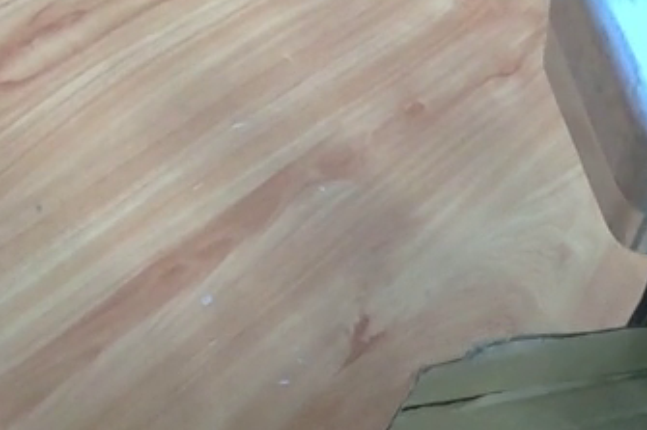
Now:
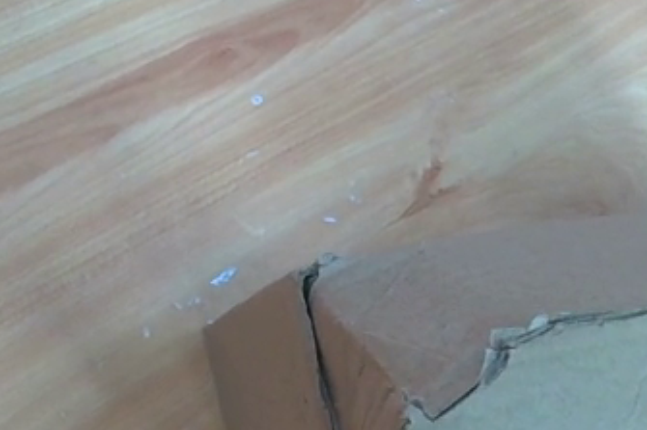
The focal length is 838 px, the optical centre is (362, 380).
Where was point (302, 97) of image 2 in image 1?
[243, 289]
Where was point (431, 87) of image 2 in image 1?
[348, 256]
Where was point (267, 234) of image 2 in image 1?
[235, 405]
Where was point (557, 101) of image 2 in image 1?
[455, 243]
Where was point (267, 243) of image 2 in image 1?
[236, 413]
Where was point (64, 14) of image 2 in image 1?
[44, 268]
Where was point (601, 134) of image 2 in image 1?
[499, 260]
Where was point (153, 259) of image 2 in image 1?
out of view
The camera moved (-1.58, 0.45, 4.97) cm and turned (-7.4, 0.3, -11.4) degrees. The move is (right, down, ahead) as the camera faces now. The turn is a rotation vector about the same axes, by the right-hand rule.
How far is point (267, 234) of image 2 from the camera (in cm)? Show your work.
Match in image 1: (235, 405)
Lens distortion: small
Corrected for the turn = (235, 405) rotated by (7.4, -0.3, 11.4) degrees = (238, 271)
Shift in y = 271 − 234 = 37 px
Pixels from centre = 271 − 380 = -109 px
Depth = (focal length × move down − pixels from centre × move ahead) ÷ shift = (838 × 0.45 − (-109) × 4.97) ÷ 37 = (377.1 − (-541.73)) ÷ 37 = 918.83 ÷ 37 = 24.8 cm
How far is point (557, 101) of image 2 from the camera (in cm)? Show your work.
Match in image 1: (455, 243)
Lens distortion: small
Corrected for the turn = (455, 243) rotated by (7.4, -0.3, 11.4) degrees = (490, 151)
Shift in x = 490 − 557 = -67 px
Pixels from centre = 490 − 362 = 128 px
Depth = (focal length × move right − pixels from centre × move ahead) ÷ shift = (838 × (-1.58) − 128 × 4.97) ÷ (-67) = (-1324.04 − 636.16) ÷ (-67) = -1960.2 ÷ (-67) = 29.3 cm
